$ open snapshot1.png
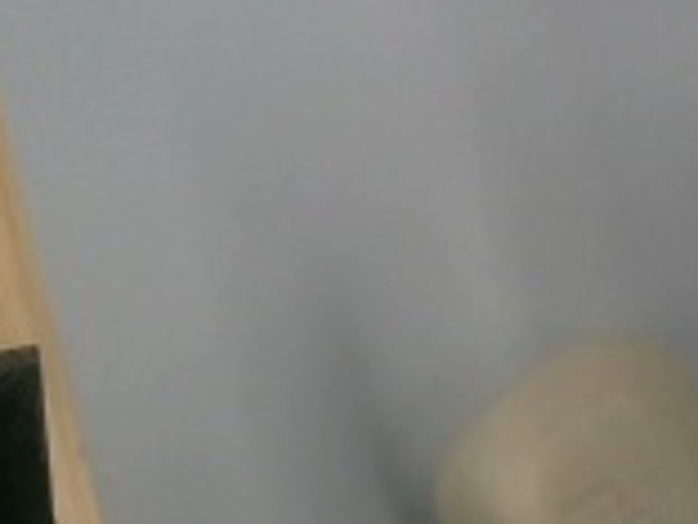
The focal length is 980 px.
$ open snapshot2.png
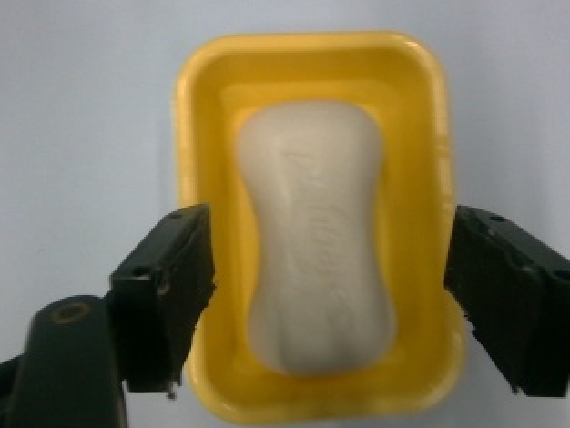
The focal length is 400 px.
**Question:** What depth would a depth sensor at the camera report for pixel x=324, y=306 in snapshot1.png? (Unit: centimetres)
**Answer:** 19.6 cm

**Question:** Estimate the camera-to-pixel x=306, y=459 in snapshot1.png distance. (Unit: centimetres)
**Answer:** 19.0 cm

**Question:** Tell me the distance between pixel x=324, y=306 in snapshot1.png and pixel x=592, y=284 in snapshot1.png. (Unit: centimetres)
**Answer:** 5.4 cm

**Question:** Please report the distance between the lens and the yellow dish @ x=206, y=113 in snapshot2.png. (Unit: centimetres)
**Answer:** 14.1 cm

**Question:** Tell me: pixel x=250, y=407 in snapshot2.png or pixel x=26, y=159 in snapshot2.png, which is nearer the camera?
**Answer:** Pixel x=250, y=407 in snapshot2.png

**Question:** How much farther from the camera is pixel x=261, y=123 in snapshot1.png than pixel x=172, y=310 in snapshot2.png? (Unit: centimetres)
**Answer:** 13.1 cm

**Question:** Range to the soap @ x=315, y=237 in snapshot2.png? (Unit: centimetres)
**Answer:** 12.4 cm

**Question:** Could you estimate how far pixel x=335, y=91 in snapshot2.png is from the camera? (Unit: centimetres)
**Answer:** 15.2 cm

